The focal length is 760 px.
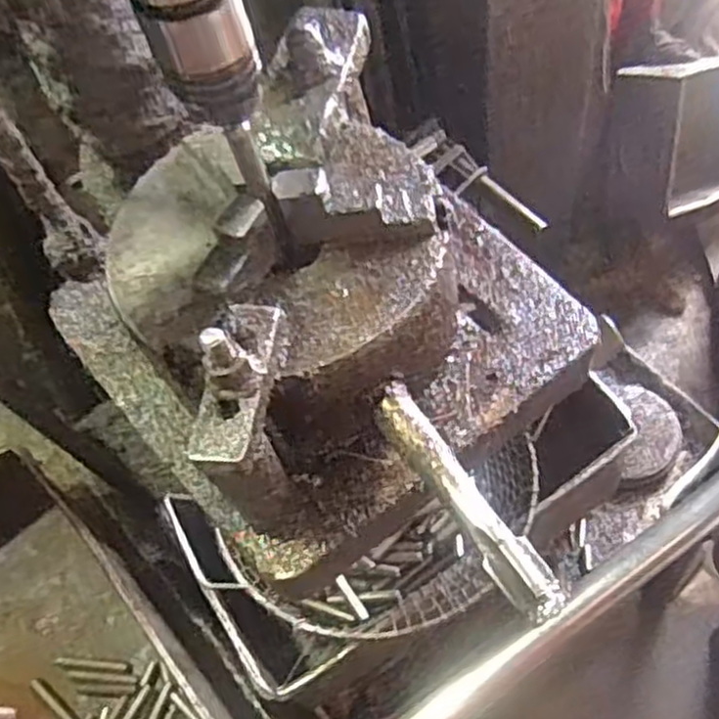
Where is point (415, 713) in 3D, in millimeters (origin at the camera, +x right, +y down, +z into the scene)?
(27, 180, 362)

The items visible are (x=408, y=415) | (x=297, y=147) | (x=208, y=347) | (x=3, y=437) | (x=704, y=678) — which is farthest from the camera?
(x=704, y=678)

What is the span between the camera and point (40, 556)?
90.7cm

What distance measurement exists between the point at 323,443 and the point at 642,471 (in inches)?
25.13

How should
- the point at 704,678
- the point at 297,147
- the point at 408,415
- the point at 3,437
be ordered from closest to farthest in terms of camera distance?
the point at 408,415, the point at 297,147, the point at 3,437, the point at 704,678

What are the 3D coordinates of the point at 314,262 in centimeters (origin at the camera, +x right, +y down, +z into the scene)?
(-2.2, -5.0, 45.5)

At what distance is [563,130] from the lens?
1.312 m

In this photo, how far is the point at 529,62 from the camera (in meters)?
1.163

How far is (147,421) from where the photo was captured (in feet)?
1.681

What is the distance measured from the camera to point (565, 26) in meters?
1.179

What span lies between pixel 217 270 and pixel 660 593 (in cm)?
115.0

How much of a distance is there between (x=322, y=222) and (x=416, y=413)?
0.381 ft

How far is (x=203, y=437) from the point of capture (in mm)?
382

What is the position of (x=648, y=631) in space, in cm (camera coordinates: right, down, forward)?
(51.4, 48.5, 124.2)

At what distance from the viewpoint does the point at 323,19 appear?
542mm

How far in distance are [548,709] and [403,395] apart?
3.287ft

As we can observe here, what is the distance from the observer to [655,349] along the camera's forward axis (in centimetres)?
163.2

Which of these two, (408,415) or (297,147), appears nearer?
(408,415)

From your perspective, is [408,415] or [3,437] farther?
[3,437]

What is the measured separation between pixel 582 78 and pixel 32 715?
1170mm

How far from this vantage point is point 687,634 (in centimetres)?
122.5

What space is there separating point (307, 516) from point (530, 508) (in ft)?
1.090
